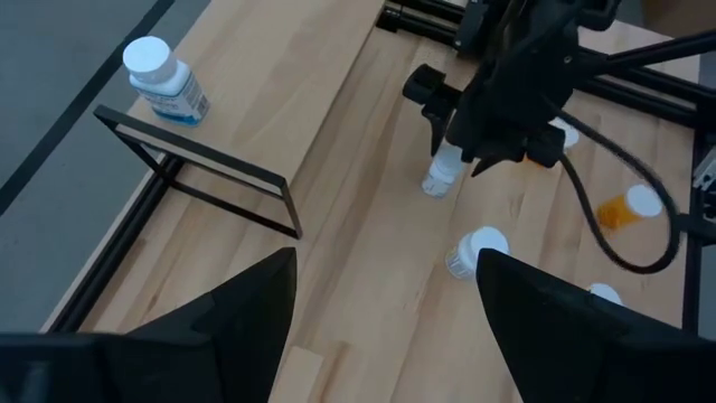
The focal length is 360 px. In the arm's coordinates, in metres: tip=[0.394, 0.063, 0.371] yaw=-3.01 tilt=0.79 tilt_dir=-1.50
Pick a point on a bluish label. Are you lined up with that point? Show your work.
Bluish label: at (177, 102)
Where the gripper would land if it went straight down: (354, 348)
Offset right in the picture: about -0.175 m
Offset up in the picture: about 0.205 m
Picture right, in the arm's axes = (cos(yaw), sin(yaw)) = (cos(-3.01), sin(-3.01)) = (-0.991, -0.131)
Picture up, in the arm's axes = (-sin(yaw), cos(yaw)) = (0.131, -0.991)
Move = offset right * picture right + offset up * picture up = -0.175 * (-0.991, -0.131) + 0.205 * (0.131, -0.991) = (0.200, -0.180) m
Target = tip + move = (0.394, 0.063) + (0.200, -0.180) = (0.594, -0.117) m
Distance to move = sqrt(0.200^2 + (-0.180)^2) = 0.269 m
Lined up (within 0.02 m)? 0.269 >= 0.02, so no
